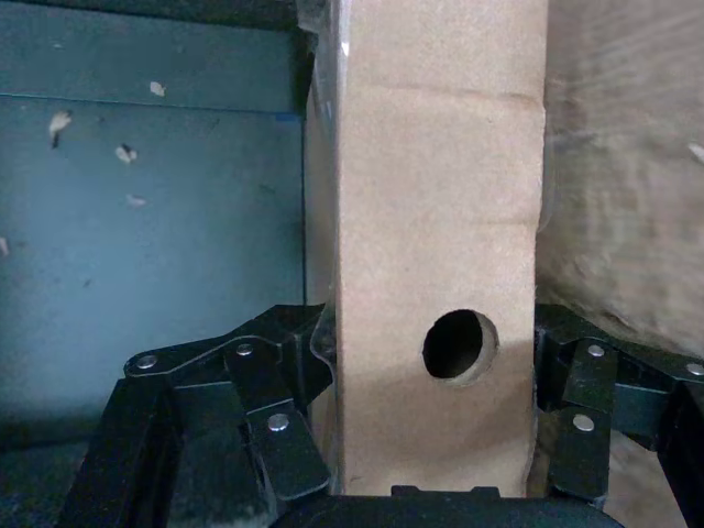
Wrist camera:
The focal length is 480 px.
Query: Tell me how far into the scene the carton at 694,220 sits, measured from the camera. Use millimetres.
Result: Roughly 107 millimetres.
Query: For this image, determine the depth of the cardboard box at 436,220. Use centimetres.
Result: The camera is 11.3 centimetres from the cardboard box at 436,220.
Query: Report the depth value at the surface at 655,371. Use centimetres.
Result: It's about 10.2 centimetres away.
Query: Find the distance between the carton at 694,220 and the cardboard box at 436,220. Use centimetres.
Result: Close to 6.2 centimetres.
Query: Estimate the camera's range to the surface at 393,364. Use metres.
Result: It's roughly 0.113 metres from the lens.
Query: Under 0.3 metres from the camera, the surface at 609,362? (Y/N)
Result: Y.
